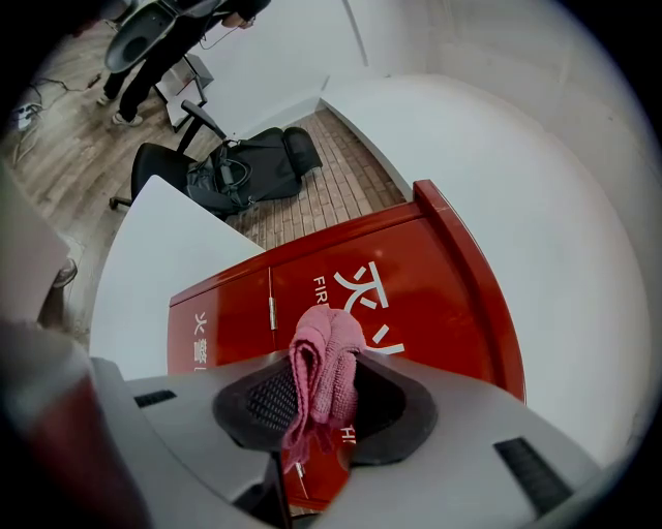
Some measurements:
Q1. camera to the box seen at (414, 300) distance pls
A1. 120 millimetres

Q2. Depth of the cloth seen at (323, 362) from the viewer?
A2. 82 millimetres

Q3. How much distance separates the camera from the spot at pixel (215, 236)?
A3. 465 millimetres

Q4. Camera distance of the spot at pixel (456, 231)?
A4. 119 millimetres

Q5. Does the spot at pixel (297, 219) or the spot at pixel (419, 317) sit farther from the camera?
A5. the spot at pixel (297, 219)

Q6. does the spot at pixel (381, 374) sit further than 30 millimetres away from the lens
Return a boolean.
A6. true

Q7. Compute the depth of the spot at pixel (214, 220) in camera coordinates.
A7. 472 millimetres

